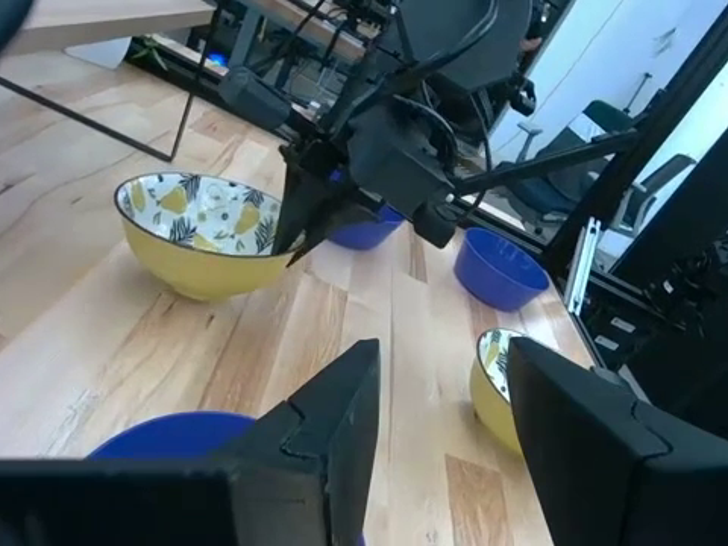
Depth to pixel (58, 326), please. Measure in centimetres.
28.8 centimetres

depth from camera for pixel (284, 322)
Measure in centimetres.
37.9 centimetres

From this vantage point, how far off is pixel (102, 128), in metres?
0.486 metres

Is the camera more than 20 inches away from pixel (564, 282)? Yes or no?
yes

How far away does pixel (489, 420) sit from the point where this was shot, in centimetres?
35.3 centimetres

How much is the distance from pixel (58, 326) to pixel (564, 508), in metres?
0.293 metres

